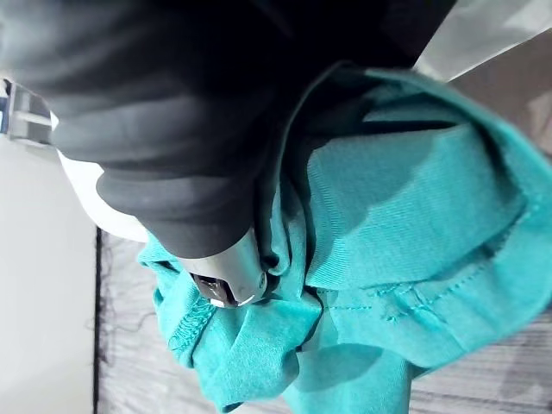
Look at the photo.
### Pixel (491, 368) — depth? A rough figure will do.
The depth is 19 inches.

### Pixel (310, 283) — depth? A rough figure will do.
The depth is 4 inches.

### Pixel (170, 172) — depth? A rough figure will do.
The depth is 3 inches.

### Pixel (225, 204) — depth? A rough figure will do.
The depth is 3 inches.

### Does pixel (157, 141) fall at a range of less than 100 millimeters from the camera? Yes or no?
yes

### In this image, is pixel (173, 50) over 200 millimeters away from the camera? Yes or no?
no

